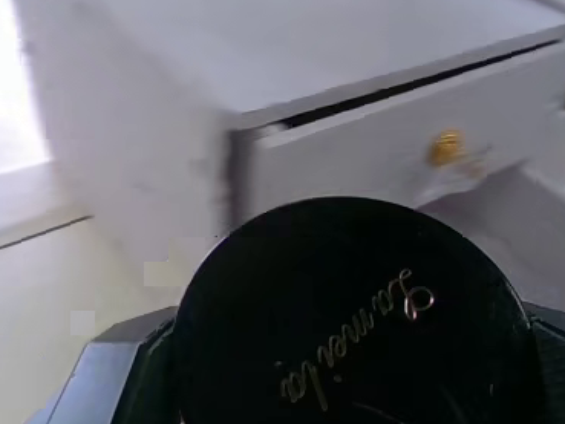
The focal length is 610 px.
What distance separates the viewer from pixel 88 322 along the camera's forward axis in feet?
0.83

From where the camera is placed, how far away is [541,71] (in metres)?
0.22

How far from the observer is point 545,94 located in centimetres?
23.4

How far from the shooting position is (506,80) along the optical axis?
0.693 feet

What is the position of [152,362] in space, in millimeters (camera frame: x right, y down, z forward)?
(-18, 20, 80)

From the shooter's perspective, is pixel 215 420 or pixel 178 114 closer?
pixel 215 420

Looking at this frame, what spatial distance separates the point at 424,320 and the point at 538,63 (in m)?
0.17

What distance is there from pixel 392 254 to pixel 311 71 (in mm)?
105

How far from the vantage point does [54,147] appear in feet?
1.01

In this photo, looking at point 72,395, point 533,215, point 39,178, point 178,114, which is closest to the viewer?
point 72,395

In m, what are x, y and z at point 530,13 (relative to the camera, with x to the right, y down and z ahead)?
(0.092, -0.074, 0.227)

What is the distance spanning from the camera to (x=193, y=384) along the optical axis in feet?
0.26

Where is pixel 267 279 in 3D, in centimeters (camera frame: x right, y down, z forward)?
(-0.2, 1.0, 8.7)

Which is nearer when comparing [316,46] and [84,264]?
[316,46]

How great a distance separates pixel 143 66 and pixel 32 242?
0.15 meters

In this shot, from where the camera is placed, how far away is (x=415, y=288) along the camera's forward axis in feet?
0.28

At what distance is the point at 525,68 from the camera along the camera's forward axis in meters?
0.21

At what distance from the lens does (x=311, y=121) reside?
0.579 feet

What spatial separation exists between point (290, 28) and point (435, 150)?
0.209 feet

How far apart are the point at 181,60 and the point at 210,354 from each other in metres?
0.12

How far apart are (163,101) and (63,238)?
146 millimetres

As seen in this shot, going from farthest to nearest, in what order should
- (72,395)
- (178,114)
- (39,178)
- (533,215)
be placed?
(39,178), (533,215), (178,114), (72,395)
